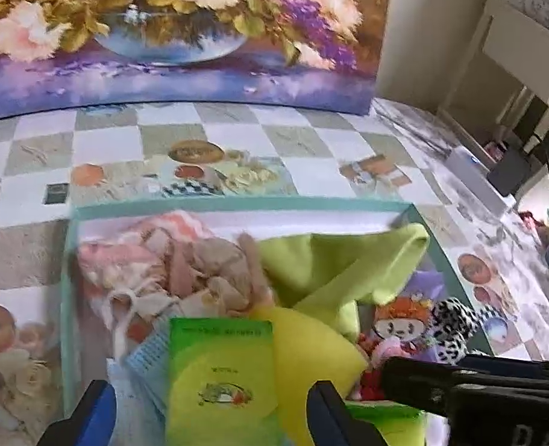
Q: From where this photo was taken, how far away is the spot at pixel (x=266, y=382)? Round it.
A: Approximately 14 cm.
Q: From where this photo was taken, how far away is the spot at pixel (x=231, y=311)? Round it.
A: Approximately 18 cm.
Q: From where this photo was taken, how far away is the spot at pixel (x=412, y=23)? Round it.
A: Approximately 54 cm.
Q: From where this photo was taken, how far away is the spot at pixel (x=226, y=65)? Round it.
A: Approximately 41 cm.
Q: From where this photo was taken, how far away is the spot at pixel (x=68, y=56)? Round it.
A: Approximately 33 cm.
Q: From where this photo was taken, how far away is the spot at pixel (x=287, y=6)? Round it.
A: Approximately 40 cm.
